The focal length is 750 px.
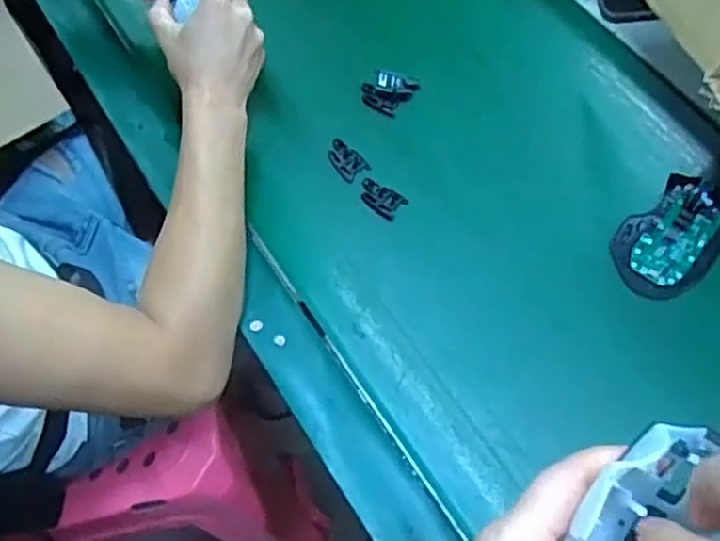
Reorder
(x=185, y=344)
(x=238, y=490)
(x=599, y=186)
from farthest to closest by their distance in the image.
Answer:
(x=238, y=490), (x=599, y=186), (x=185, y=344)

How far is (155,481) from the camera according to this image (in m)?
0.856

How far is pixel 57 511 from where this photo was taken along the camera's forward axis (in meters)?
0.846

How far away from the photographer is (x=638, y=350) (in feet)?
1.917

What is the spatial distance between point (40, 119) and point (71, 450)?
360 millimetres

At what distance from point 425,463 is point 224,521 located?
1.427 feet

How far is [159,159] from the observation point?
70.3cm

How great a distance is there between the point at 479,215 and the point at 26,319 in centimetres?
36.4

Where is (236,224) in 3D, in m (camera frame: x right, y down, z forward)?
(-0.101, -0.037, 0.614)

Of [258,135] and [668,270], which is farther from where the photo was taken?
[258,135]

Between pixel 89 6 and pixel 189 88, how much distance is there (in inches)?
10.27

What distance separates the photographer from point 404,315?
60.9 cm

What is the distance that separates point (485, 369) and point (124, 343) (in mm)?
269

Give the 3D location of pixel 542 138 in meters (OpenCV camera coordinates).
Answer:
(0.168, -0.121, 0.681)

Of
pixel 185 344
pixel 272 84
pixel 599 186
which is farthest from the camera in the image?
pixel 272 84

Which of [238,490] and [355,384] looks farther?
[238,490]

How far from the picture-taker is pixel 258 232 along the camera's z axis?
652 millimetres

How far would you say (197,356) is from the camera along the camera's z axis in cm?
55.8

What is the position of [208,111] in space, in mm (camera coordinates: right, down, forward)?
(-123, -129, 613)

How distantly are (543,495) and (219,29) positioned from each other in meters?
0.485

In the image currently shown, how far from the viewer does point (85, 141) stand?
92.8 centimetres

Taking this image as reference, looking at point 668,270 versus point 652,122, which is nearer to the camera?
point 668,270

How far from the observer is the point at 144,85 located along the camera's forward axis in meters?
0.760
